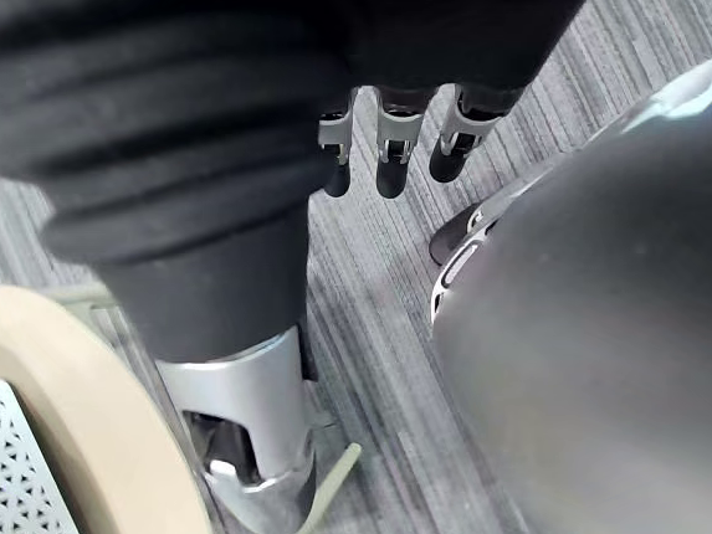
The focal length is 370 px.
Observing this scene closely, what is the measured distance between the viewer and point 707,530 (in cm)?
8.7

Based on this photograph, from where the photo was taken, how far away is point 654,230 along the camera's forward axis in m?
0.107

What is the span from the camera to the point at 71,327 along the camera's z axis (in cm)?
22.3

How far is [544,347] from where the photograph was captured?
0.397ft

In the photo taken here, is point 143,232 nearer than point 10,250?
Yes

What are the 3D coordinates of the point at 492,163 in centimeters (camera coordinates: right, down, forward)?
(18.9, -14.5, 54.4)

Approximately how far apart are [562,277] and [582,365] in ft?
0.089

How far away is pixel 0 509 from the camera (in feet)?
0.653

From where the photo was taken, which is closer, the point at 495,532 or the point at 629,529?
the point at 629,529

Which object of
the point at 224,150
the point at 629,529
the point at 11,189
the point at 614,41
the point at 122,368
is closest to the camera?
the point at 224,150

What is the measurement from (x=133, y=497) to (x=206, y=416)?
0.224 metres

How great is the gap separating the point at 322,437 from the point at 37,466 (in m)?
0.436

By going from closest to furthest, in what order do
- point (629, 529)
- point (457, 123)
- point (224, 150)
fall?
1. point (224, 150)
2. point (629, 529)
3. point (457, 123)

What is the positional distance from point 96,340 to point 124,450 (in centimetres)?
7.1

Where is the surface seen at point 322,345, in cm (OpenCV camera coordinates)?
(-5.6, 12.8, 60.2)

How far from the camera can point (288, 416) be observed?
0.075 metres

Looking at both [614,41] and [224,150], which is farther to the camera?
[614,41]

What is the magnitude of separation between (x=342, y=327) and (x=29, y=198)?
68.9 centimetres

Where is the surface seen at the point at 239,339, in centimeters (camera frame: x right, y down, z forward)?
(-2.0, 1.2, 6.1)

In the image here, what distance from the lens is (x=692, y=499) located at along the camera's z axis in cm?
8.9

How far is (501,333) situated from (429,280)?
0.430 metres

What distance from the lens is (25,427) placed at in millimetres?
229

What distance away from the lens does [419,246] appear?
1.859ft
